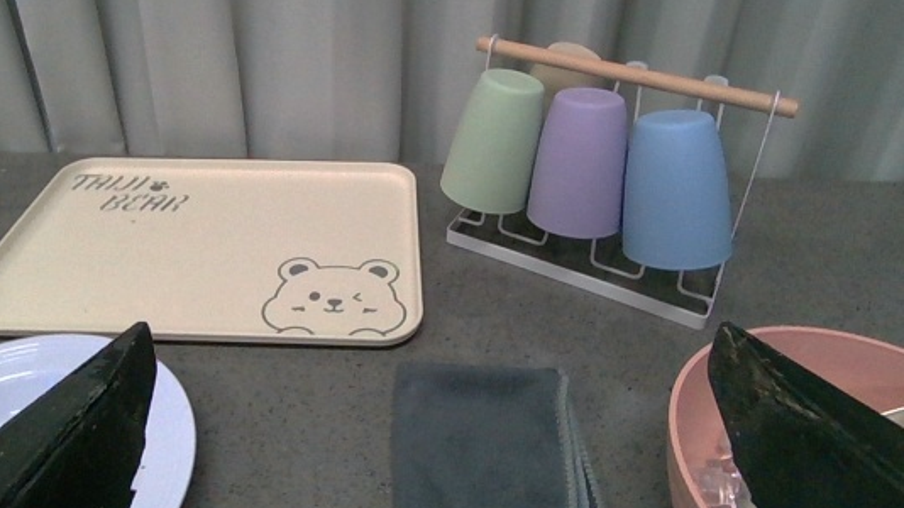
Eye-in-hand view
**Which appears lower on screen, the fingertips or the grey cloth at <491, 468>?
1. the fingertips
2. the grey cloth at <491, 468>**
2.

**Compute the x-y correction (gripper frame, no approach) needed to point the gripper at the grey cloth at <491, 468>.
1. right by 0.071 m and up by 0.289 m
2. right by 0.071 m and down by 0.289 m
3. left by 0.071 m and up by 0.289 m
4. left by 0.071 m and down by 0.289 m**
2.

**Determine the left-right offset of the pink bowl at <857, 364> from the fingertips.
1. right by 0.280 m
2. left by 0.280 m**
1.

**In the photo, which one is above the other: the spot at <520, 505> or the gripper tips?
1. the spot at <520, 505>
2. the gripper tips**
2.

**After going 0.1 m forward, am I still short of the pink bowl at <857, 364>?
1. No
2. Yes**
2.

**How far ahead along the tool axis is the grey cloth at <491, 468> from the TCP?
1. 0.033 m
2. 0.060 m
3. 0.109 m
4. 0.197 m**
4.

